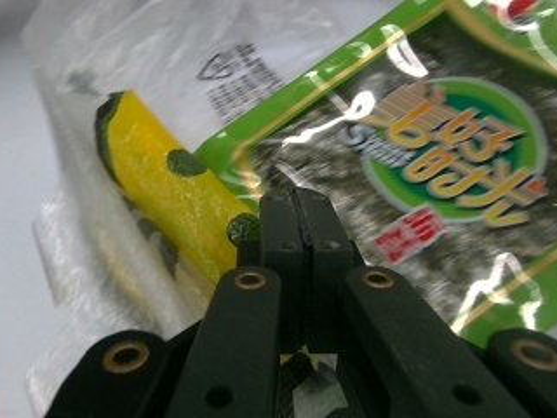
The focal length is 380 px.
Checking: how far is pixel (394, 183) from my camera right now? Roughly is fine. Answer: about 12 centimetres
How much distance separates the camera from pixel (524, 110)? Roughly is fine. Answer: about 11 centimetres
At what distance from the camera does pixel (274, 119) appear? Roughly is fine. Answer: about 13 centimetres
pixel (451, 283) further than 7.6 centimetres from cam
Yes or no? Answer: yes
